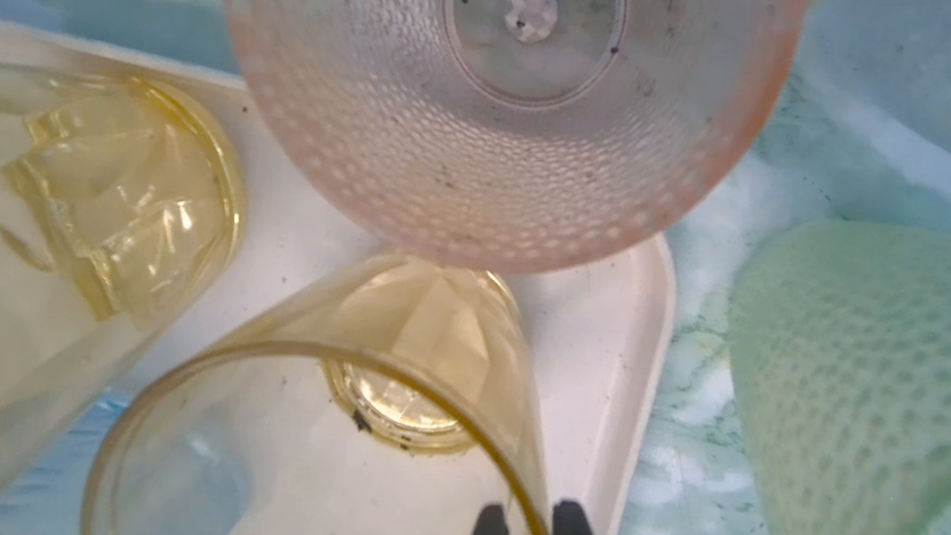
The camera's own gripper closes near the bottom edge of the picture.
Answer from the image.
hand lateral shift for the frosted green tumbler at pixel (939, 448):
right: 4.8 cm
